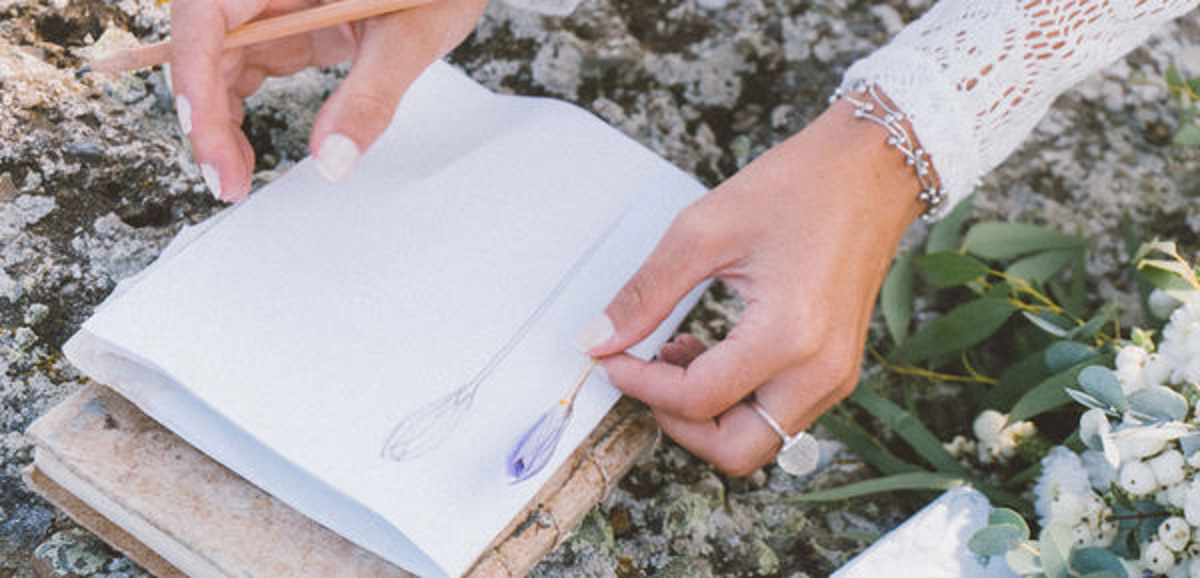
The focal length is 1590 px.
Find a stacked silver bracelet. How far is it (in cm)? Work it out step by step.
Pixel: (899, 141)
Edge pixels: (855, 85), (943, 203)
Apparent size = √((943 − 855)² + (203 − 85)²) = 147 px
Physical size ≈ 5.0 cm
Depth = focal length × physical size / apparent size = 1590 × 5.0 / 147 = 54.1 cm
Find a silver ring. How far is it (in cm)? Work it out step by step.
Pixel: (793, 447)
Edge pixels: (751, 401), (813, 471)
Apparent size = √((813 − 751)² + (471 − 401)²) = 94 px
Physical size ≈ 3.1 cm
Depth = focal length × physical size / apparent size = 1590 × 3.1 / 94 = 52.4 cm
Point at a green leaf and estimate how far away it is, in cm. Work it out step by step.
Pixel: (883, 487)
Edge pixels: (785, 499), (961, 479)
Apparent size = √((961 − 785)² + (499 − 479)²) = 177 px
Physical size ≈ 6.1 cm
Depth = focal length × physical size / apparent size = 1590 × 6.1 / 177 = 54.8 cm
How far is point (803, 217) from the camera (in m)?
0.52
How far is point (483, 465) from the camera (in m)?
0.49
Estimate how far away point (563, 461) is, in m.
0.50
